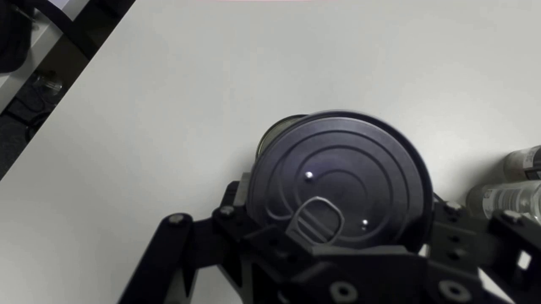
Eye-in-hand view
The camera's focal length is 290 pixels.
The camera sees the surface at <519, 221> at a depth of 0.11m.
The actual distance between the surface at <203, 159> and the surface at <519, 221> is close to 0.30m.
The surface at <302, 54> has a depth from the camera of 0.36m.
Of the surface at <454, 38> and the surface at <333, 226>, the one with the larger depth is the surface at <454, 38>.
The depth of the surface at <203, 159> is 0.36m.
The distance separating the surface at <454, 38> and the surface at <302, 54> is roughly 0.17m.
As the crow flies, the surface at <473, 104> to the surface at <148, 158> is 0.38m.
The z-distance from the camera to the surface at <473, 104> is 0.31m.
